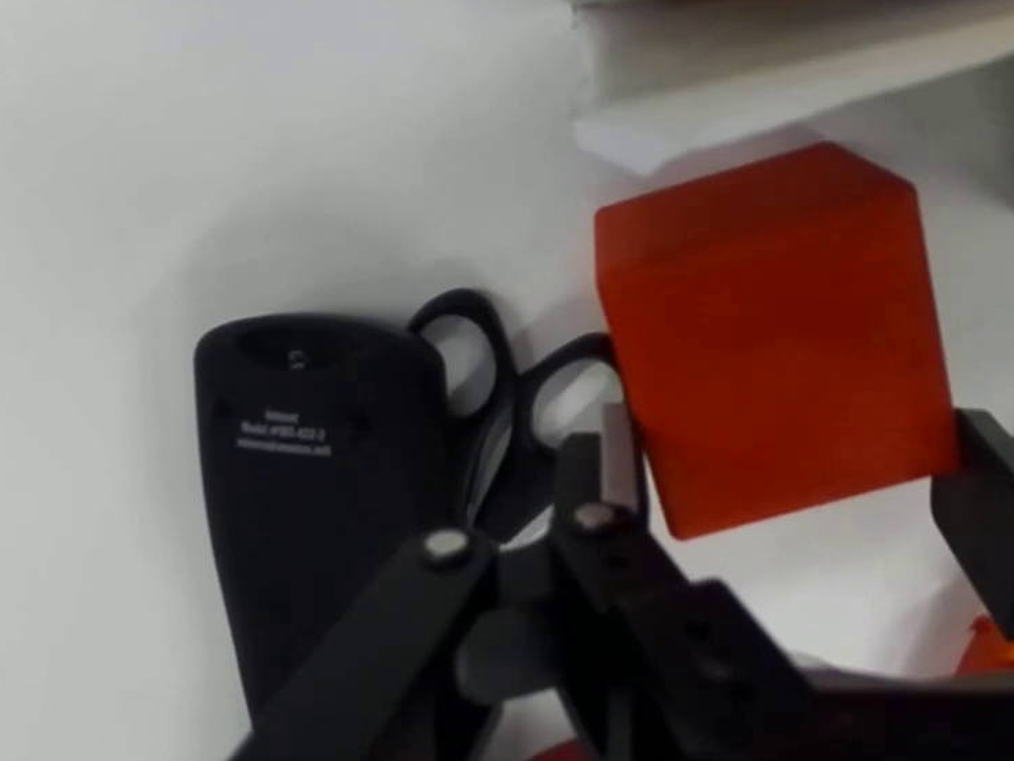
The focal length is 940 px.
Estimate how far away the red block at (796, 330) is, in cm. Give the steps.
Physical size ≈ 5.2 cm
Endpoints: (619, 376), (933, 296)
Apparent size = √((933 - 619)² + (376 - 296)²) = 324 px
Depth = focal length · physical size / apparent size = 940 · 5.2 / 324 = 15.1 cm
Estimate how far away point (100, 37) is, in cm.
17.8
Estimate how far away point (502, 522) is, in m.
0.204
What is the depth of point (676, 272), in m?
0.151
